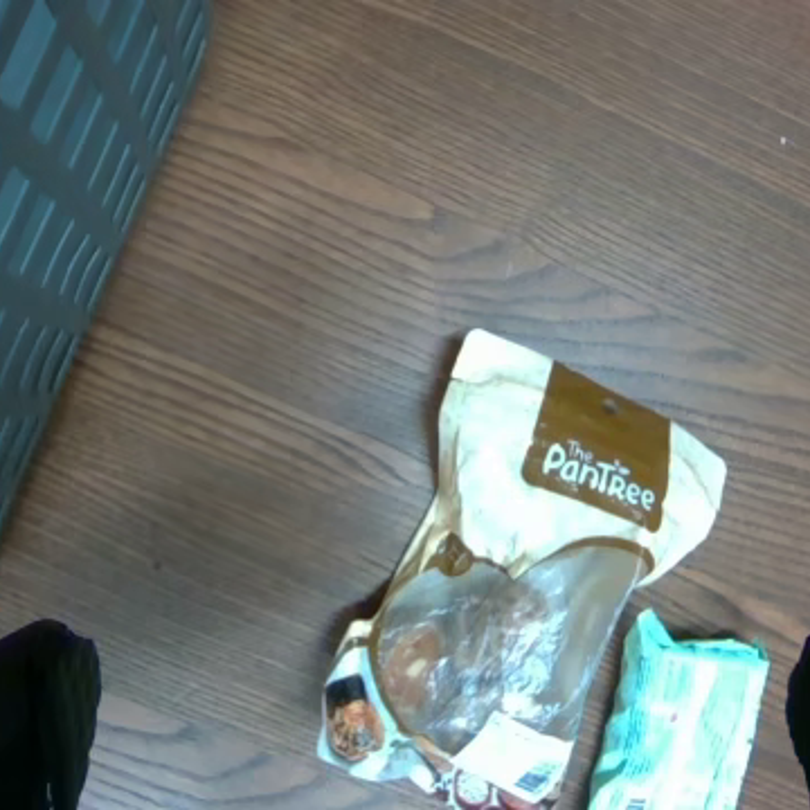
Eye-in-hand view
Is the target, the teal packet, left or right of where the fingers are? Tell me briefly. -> My answer: right.
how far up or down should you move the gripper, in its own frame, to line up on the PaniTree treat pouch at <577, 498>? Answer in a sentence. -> You'd move 0.111 meters down.
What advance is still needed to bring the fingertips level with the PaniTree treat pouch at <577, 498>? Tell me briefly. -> 0.209 meters along the approach axis.
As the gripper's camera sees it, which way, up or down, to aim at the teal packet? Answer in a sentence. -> Nudge it down.
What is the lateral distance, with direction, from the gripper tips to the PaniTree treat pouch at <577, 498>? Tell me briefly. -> Something like 0.063 meters to the right.
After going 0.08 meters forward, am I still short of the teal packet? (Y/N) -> Y
